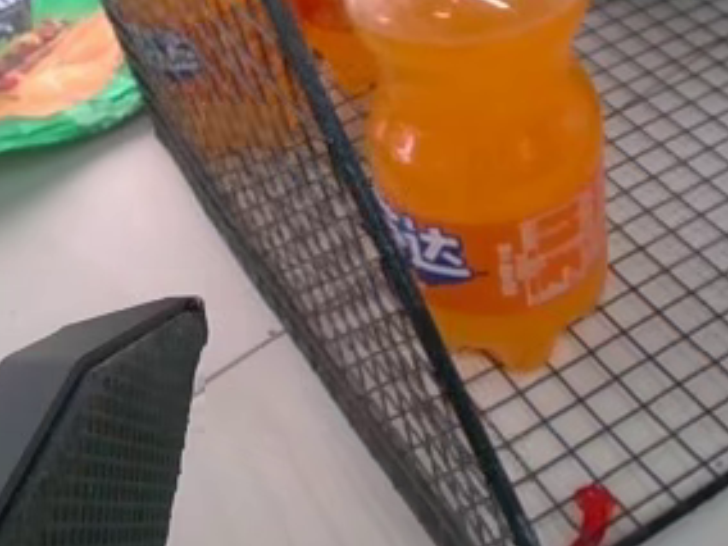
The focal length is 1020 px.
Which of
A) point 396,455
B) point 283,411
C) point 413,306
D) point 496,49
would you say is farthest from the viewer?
point 283,411

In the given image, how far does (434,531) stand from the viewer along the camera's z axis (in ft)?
0.844

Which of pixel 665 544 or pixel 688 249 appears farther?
pixel 688 249

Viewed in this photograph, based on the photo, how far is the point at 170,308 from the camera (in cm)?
10.0

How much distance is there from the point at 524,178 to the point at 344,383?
0.075m

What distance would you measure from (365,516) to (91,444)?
0.201 meters

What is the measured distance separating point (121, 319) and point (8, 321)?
27.7 centimetres

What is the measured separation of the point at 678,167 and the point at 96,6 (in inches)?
10.81

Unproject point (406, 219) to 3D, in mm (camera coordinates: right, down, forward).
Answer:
(11, -14, 262)

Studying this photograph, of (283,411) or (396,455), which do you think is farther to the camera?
(283,411)

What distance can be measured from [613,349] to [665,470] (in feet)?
0.146

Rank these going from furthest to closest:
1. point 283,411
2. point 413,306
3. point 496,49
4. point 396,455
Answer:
1. point 283,411
2. point 396,455
3. point 496,49
4. point 413,306

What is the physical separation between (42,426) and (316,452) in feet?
0.716

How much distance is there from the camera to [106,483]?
0.081 m

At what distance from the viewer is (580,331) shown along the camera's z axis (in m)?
0.302

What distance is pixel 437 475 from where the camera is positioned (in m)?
0.229

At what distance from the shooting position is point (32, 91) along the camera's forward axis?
1.440 feet

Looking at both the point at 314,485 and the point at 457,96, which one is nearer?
the point at 457,96

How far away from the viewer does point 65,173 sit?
40.9 centimetres

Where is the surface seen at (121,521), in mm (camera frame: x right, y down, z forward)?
(-19, 20, 84)

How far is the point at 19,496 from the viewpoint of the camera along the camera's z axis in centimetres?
6.9

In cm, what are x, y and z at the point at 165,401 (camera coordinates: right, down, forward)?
(-1.8, 1.2, 9.5)

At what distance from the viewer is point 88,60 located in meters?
0.442
